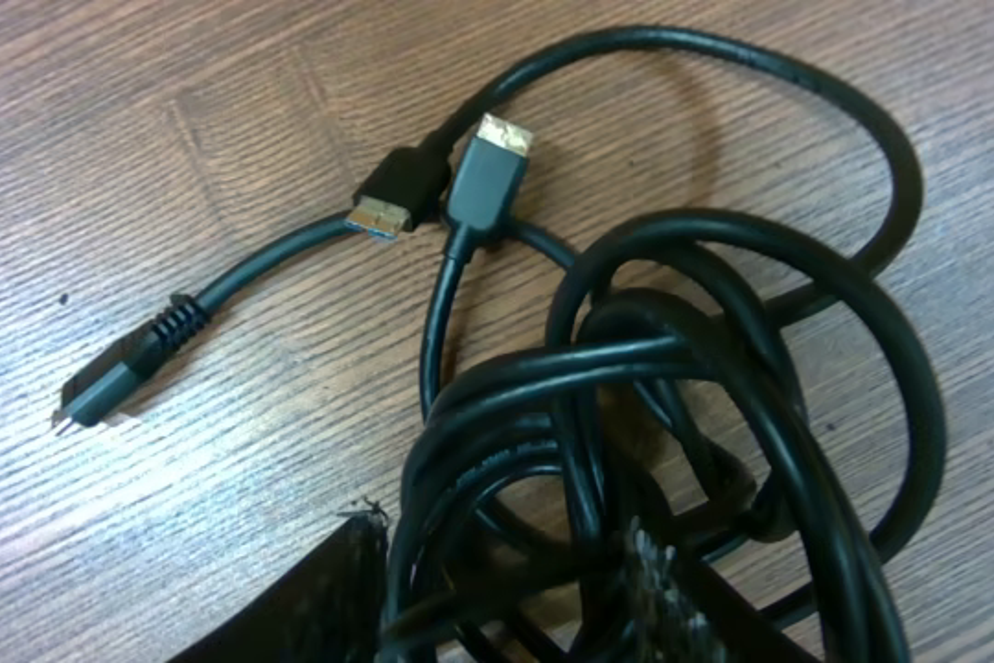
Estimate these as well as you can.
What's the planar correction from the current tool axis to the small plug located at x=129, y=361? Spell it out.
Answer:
Left nine centimetres, up zero centimetres
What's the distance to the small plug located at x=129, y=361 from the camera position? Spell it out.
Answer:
Fourteen centimetres
